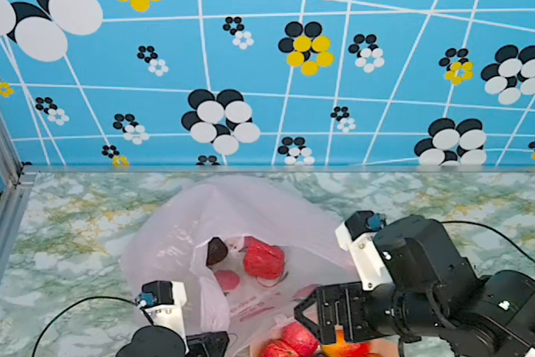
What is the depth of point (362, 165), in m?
1.28
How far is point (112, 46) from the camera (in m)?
1.05
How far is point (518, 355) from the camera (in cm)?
48.5
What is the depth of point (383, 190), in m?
1.20
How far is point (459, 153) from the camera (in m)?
1.25
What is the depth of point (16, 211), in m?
1.19
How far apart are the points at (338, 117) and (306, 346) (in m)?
0.51
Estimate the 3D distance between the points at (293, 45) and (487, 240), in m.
0.53
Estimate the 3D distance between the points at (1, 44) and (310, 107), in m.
0.60
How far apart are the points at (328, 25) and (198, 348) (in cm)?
64.0
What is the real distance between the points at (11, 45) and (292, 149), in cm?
59.3
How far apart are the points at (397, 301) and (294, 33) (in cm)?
60.4
